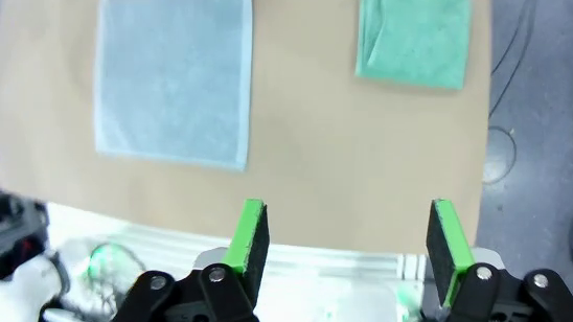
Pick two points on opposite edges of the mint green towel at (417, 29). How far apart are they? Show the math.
Physical size ≈ 17.8 cm
Endpoints: (359, 24), (468, 35)
Size in pixels = √((468 - 359)² + (35 - 24)²) = 110 px
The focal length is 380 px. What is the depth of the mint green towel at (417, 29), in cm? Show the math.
Distance = focal length · physical size / size in pixels = 380 · 17.8 / 110 = 61.5 cm
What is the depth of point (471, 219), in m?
0.622
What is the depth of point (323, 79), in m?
0.629
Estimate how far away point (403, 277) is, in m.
0.782
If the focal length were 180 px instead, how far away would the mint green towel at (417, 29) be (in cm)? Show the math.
Distance = focal length · physical size / size in pixels = 180 · 17.8 / 110 = 29.1 cm
